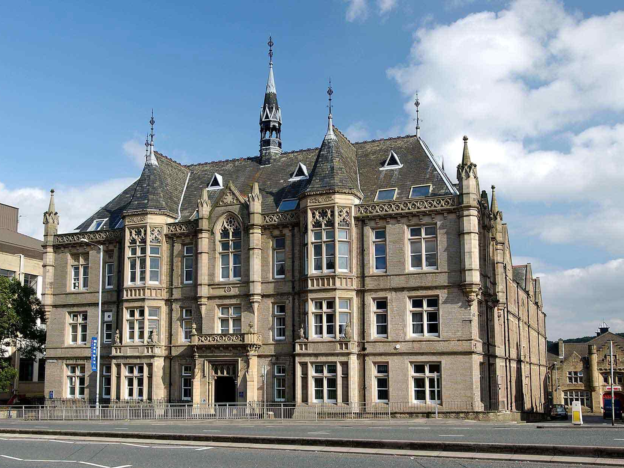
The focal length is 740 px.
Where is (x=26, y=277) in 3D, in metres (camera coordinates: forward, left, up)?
(75.38, 29.43, -4.43)

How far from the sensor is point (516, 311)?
63.9 metres

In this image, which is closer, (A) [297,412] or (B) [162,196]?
(A) [297,412]

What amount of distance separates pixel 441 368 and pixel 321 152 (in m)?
14.8

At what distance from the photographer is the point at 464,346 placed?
40.7 m

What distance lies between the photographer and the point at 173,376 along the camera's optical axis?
155ft

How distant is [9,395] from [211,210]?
1307 inches

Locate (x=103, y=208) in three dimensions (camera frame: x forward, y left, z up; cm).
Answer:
(5458, 1555, 189)

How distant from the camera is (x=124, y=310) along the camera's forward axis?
47.8m

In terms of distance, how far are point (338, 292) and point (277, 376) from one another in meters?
6.67

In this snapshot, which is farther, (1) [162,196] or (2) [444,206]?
(1) [162,196]

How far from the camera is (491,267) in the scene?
48.5 metres

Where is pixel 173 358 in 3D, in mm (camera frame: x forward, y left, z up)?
(47425, 8966, -8014)

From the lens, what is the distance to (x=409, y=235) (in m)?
42.9

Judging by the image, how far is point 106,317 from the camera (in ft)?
162

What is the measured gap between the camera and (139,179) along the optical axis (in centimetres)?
5026

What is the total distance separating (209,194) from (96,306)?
10814mm

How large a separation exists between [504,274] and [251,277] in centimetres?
1947

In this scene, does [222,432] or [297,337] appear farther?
[297,337]

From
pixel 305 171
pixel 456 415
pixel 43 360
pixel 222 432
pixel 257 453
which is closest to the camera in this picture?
pixel 257 453

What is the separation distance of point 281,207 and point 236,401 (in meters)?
12.4

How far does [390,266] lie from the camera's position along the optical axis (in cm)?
4281

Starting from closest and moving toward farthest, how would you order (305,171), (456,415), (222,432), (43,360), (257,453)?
(257,453), (222,432), (456,415), (305,171), (43,360)
